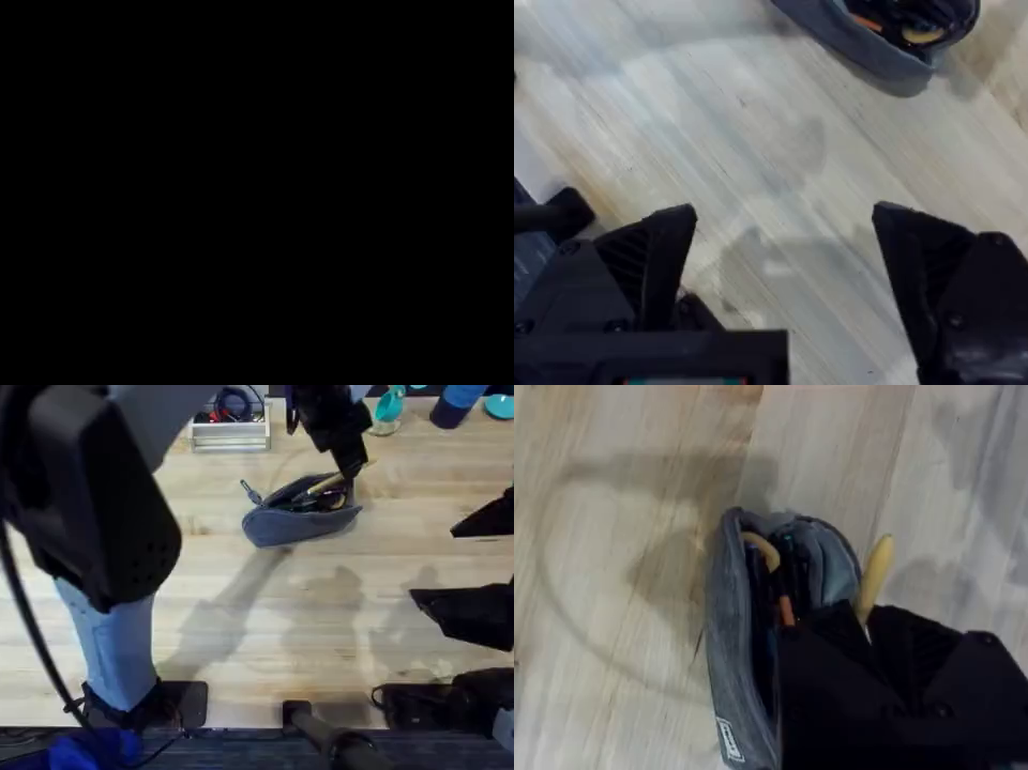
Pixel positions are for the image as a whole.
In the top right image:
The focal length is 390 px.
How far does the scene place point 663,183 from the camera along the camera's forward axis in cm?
42.3

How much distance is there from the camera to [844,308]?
0.414 meters

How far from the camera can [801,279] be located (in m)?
0.416

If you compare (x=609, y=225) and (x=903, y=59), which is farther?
(x=609, y=225)

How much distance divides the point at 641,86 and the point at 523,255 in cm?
119.0

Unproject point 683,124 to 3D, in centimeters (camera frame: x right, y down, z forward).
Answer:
(-9.4, -7.3, 42.4)

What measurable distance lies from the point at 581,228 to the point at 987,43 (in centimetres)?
47.8

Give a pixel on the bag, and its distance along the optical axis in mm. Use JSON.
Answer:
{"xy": [863, 43], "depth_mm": 380}

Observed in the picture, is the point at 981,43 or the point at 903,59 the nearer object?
the point at 903,59

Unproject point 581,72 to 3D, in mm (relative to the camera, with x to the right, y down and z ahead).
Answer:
(-206, -131, 428)

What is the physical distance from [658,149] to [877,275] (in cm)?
27.0

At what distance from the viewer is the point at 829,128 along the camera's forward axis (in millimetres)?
419

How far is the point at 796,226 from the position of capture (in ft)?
1.369

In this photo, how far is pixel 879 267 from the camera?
41.3 cm

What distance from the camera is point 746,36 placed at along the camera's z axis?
0.424 m

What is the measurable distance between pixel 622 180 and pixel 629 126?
2.33 inches

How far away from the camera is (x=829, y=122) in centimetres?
41.9
